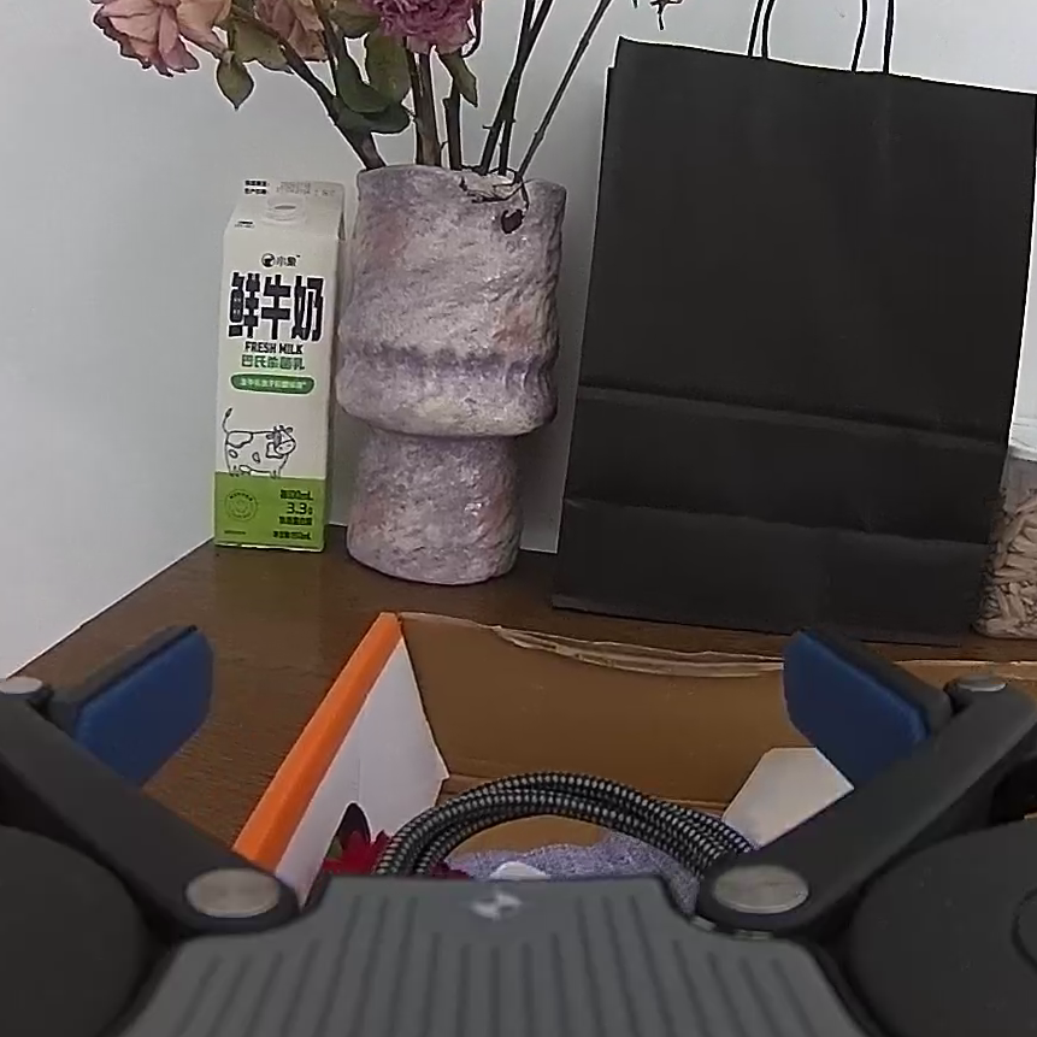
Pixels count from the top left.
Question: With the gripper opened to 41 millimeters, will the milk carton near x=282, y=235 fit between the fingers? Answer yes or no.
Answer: No.

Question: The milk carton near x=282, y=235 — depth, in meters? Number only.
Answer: 0.533

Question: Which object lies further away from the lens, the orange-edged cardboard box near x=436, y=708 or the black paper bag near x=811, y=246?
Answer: black paper bag

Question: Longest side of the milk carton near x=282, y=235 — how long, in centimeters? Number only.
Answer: 23.4

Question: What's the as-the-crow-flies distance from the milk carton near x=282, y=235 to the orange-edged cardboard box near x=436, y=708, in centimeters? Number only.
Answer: 32.7

